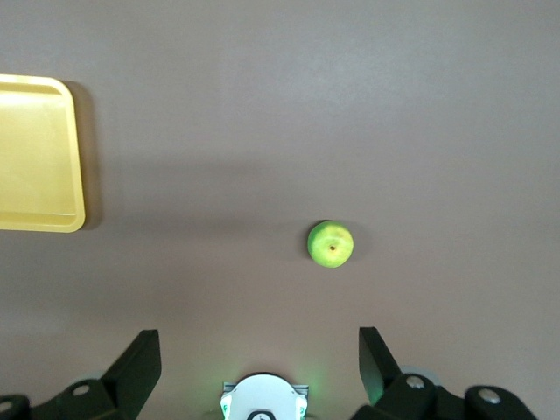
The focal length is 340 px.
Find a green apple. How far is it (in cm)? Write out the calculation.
Pixel: (329, 241)
Edges: (313, 227), (346, 260)
Size in pixels = √((346 − 313)² + (260 − 227)²) = 47 px
Actual size ≈ 8.0 cm
Depth = focal length × actual size ÷ size in pixels = 340 × 8.0 ÷ 47 = 57.9 cm
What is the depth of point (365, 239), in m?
0.643
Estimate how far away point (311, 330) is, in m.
0.701
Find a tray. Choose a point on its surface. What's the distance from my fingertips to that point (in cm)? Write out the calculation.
Where the fingertips would meet: at (259, 334), depth ≈ 16.4 cm
Tray: at (41, 194), depth ≈ 62.2 cm
Ahead = object depth − fingertip depth = 62.2 − 16.4 = 45.8 cm
Right of the fingertips ≈ -43.5 cm
Down from the fingertips ≈ -9.1 cm
Distance = √(ahead² + right² + down²) = √(45.8² + (-43.5)² + (-9.1)²) = 63.8 cm
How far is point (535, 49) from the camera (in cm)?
54.7
